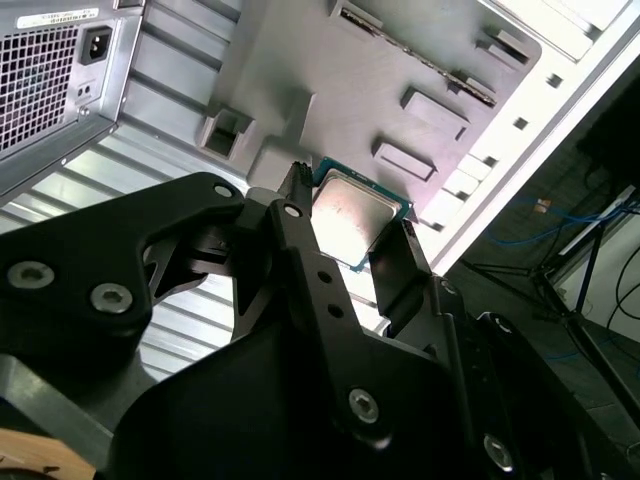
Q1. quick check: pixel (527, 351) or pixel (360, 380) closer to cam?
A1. pixel (360, 380)

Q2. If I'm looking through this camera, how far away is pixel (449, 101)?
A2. 12.7 in

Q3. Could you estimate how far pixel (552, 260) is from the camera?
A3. 51.5 in

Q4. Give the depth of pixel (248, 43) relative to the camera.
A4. 12.1 in

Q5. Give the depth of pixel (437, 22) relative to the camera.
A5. 11.6 in

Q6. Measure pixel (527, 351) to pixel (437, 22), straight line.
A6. 10.6 in

